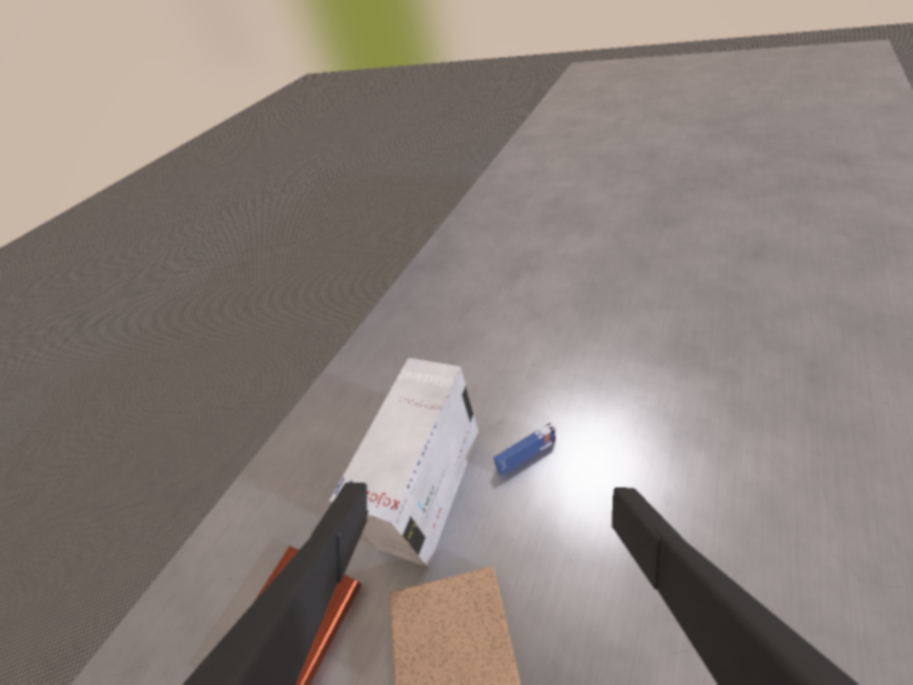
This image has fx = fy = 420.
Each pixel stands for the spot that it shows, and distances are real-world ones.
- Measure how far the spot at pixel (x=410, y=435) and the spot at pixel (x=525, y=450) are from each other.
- approximately 0.11 metres
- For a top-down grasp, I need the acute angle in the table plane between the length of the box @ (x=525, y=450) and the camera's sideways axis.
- approximately 29 deg
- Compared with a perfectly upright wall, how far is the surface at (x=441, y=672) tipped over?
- approximately 90 deg
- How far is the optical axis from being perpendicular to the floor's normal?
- approximately 46 deg
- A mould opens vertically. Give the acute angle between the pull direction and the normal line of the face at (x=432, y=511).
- approximately 90 deg
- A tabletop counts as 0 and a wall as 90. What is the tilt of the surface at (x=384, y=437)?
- approximately 0 deg
